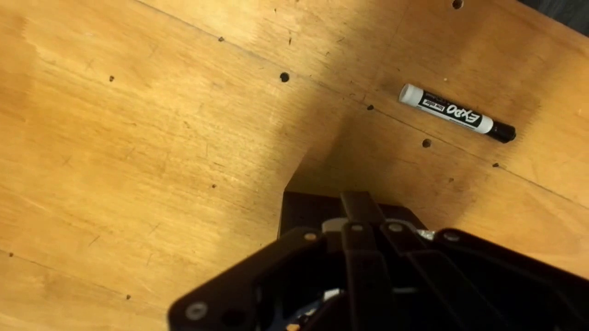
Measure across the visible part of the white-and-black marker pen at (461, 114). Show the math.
Real size ≈ 12.2 cm
Edges: (401, 91), (515, 136)
Size in pixels = √((515 - 401)² + (136 - 91)²) = 123 px
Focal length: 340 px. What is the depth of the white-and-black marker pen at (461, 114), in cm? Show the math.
Depth = focal length × real size / size in pixels = 340 × 12.2 / 123 = 33.7 cm
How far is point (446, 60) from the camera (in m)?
0.326
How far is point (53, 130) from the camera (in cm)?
34.1
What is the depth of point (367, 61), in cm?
32.6
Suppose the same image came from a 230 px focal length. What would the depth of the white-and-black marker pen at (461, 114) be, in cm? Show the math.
Depth = focal length × real size / size in pixels = 230 × 12.2 / 123 = 22.8 cm
